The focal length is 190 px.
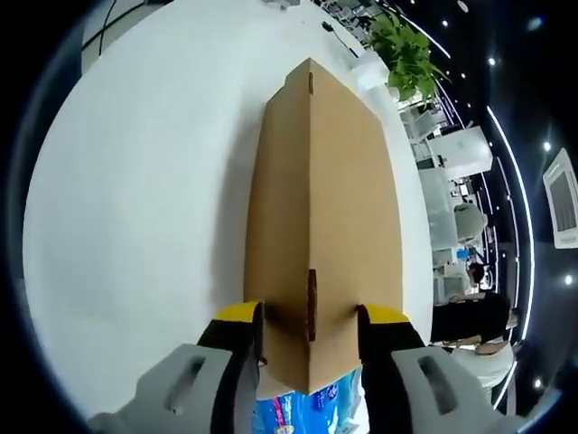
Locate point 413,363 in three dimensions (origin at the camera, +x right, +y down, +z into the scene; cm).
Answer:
(4.1, 5.2, 4.5)

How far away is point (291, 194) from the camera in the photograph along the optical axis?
0.13m

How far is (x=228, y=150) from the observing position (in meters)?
0.19

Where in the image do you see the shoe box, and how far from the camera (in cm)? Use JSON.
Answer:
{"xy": [325, 226], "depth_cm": 11.5}

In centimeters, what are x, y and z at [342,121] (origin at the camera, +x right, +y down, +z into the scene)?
(4.1, -9.4, 16.1)

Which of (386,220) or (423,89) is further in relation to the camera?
(423,89)

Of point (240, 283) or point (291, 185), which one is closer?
point (291, 185)

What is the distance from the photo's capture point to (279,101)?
18.7 cm

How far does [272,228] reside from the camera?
137 millimetres

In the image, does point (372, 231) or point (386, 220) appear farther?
point (386, 220)

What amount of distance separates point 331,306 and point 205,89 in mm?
258

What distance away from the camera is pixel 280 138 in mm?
159

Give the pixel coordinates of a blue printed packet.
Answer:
[298, 412]

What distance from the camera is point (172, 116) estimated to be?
14.3cm

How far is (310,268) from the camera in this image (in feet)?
0.33

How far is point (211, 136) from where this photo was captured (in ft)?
0.57

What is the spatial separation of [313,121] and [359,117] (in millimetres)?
99

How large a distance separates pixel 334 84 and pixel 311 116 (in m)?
0.10

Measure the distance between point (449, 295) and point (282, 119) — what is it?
95.64 inches
